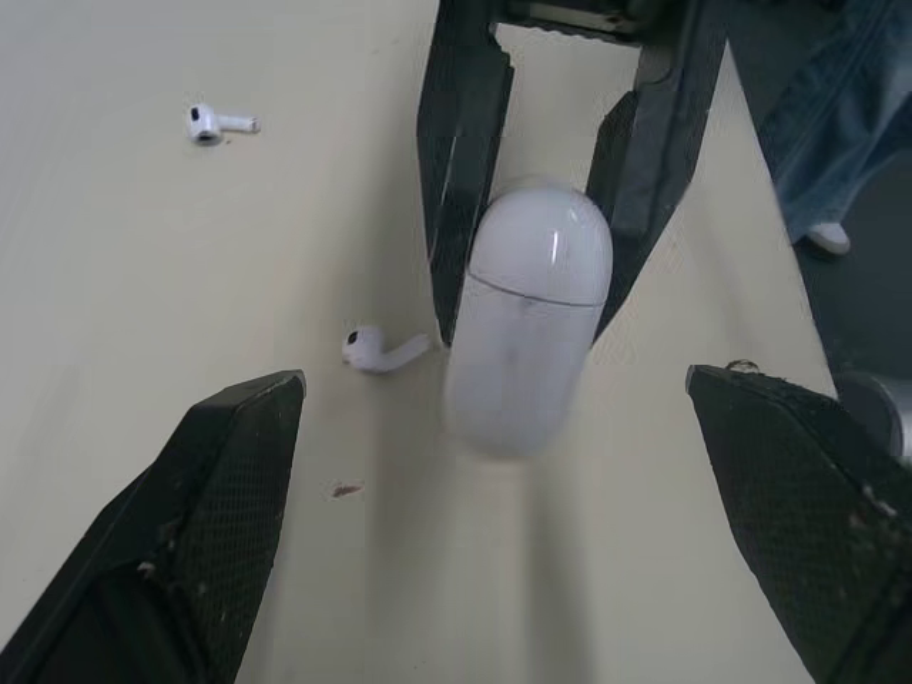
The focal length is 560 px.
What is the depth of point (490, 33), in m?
0.107
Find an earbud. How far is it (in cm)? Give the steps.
Position in the image: (362, 349)
Endpoints: (343, 345), (418, 356)
Span in pixels = √((418 − 343)² + (356 − 345)²) = 76 px
True span ≈ 2.7 cm
Depth = focal length × true span ÷ span in pixels = 560 × 2.7 ÷ 76 = 19.9 cm
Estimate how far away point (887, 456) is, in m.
0.064
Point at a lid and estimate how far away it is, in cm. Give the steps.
Position in the image: (543, 241)
Endpoints: (479, 229), (612, 255)
Span in pixels = √((612 − 479)² + (255 − 229)²) = 136 px
True span ≈ 2.0 cm
Depth = focal length × true span ÷ span in pixels = 560 × 2.0 ÷ 136 = 8.2 cm
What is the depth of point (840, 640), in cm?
6.3
